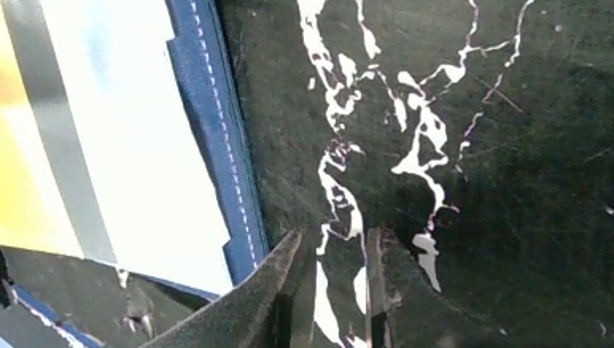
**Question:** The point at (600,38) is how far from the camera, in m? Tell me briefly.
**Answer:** Estimated at 0.098 m.

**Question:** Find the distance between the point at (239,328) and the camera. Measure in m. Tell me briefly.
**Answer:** I'd say 0.092 m.

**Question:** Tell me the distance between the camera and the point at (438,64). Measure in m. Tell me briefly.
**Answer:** Roughly 0.120 m.

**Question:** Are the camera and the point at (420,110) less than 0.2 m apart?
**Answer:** yes

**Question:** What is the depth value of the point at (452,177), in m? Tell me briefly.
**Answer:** Estimated at 0.130 m.

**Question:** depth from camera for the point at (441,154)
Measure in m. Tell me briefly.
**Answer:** I'd say 0.129 m.

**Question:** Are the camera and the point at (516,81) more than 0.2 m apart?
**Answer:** no

